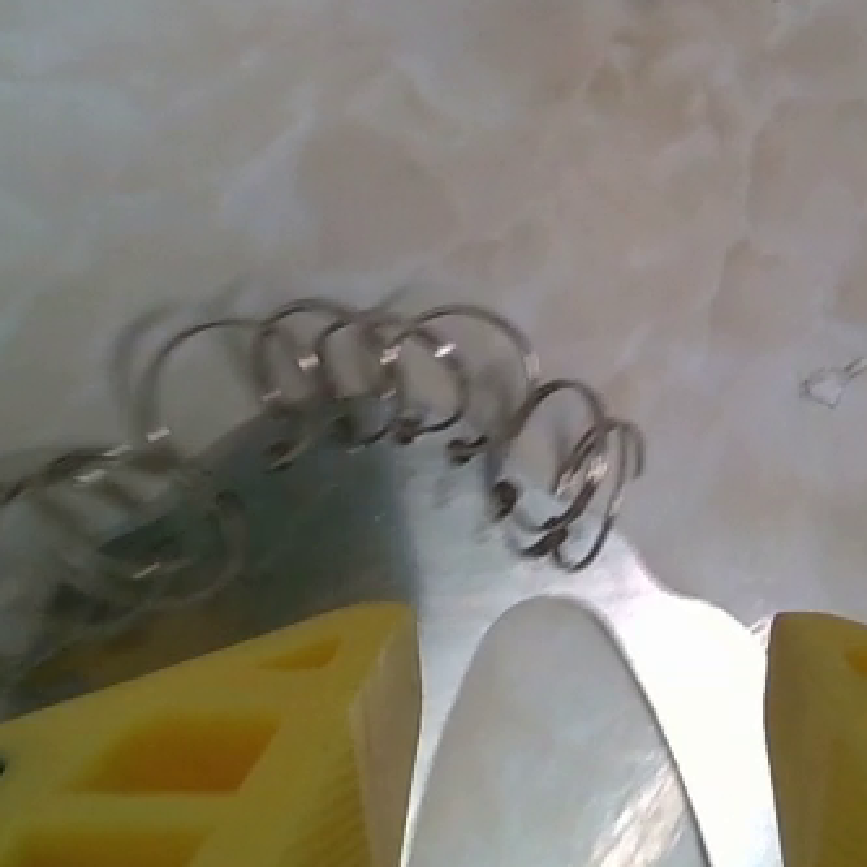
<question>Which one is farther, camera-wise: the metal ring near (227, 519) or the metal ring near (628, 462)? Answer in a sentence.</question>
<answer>The metal ring near (628, 462), it's more distant.</answer>
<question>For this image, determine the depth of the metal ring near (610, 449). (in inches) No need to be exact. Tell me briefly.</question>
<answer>Depth: 7in.</answer>
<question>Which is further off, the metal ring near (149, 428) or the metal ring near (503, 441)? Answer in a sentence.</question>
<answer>The metal ring near (503, 441) is farther.</answer>
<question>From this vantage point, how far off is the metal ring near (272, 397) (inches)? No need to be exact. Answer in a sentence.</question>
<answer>I'd say 6in.</answer>
